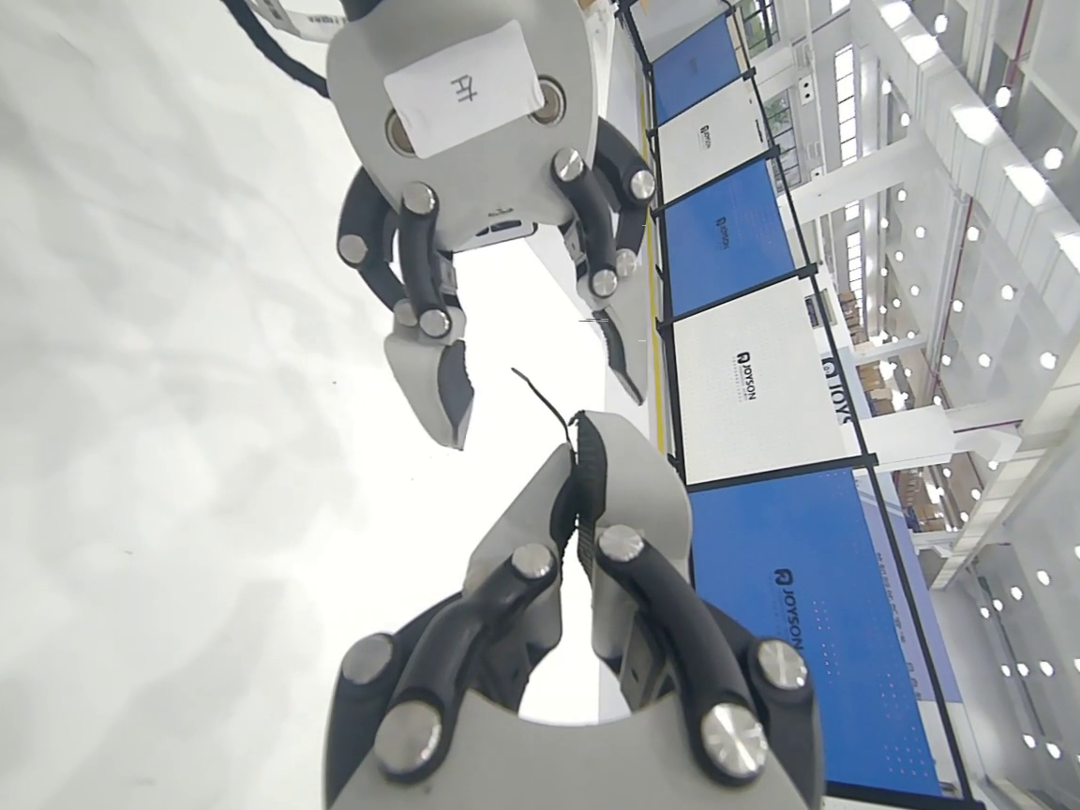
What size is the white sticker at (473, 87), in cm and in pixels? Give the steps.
True size ~ 4.5 cm
Endpoints: (401, 119), (532, 62)
Size in the image = sqrt((532 - 401)**2 + (119 - 62)**2) = 143 px
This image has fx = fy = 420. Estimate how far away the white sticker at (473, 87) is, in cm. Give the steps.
Distance = focal length * true size / size in the image = 420 * 4.5 / 143 = 13.2 cm
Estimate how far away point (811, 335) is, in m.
2.50
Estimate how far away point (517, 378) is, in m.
0.48
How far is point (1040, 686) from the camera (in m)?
5.76
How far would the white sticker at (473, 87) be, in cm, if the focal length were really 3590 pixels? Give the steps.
Distance = focal length * true size / size in the image = 3590 * 4.5 / 143 = 113.0 cm
